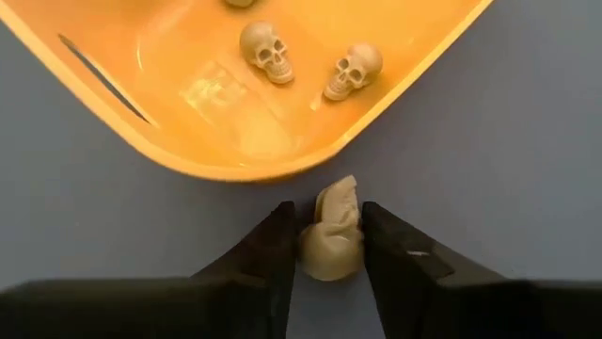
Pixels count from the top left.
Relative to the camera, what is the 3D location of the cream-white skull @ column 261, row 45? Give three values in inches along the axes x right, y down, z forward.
(-0.5, -1.7, 4.3)
